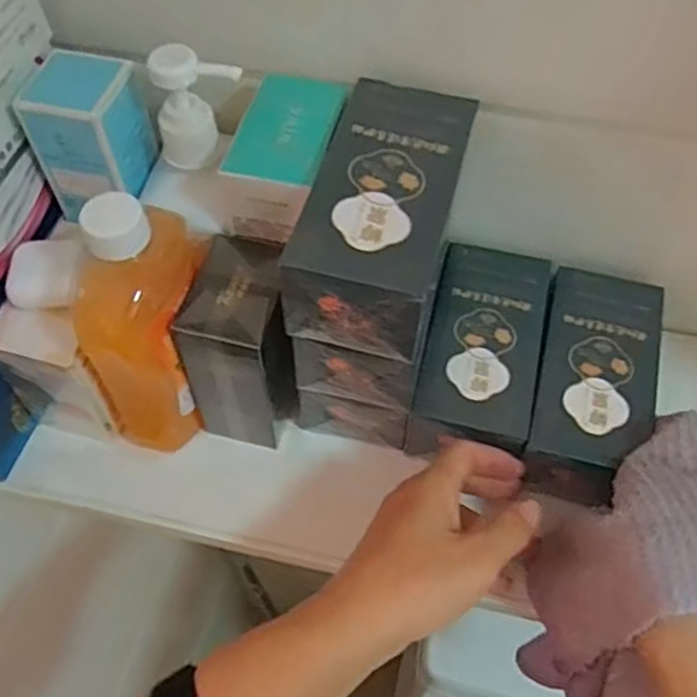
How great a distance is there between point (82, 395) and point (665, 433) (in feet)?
1.067

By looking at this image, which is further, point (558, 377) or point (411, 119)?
point (558, 377)

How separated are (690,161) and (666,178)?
17 millimetres

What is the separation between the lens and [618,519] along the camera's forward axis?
354 mm

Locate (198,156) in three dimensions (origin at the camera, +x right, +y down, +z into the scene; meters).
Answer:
(-0.082, -0.106, 0.398)

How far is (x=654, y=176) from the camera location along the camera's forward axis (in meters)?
0.475

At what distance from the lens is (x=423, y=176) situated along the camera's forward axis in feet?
1.148

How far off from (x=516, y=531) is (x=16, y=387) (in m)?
0.304

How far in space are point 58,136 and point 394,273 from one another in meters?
0.203

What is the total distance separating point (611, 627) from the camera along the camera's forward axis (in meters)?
0.348

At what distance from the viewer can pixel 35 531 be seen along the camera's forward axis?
1.796 ft

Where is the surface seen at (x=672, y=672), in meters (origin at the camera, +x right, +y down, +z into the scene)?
(0.141, 0.141, 0.315)

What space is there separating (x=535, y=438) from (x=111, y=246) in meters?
0.247

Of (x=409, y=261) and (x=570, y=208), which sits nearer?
(x=409, y=261)

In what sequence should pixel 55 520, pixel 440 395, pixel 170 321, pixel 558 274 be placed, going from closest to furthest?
pixel 170 321 → pixel 440 395 → pixel 558 274 → pixel 55 520

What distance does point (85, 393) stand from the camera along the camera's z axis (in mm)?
415

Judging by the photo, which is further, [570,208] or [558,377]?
[570,208]

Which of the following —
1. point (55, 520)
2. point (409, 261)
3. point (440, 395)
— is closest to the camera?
point (409, 261)

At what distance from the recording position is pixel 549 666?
1.368 feet

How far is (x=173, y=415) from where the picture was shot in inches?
16.97

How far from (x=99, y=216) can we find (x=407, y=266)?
14.6cm

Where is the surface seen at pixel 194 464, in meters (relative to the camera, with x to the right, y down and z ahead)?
(-0.098, 0.073, 0.456)

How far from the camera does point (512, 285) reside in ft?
1.506
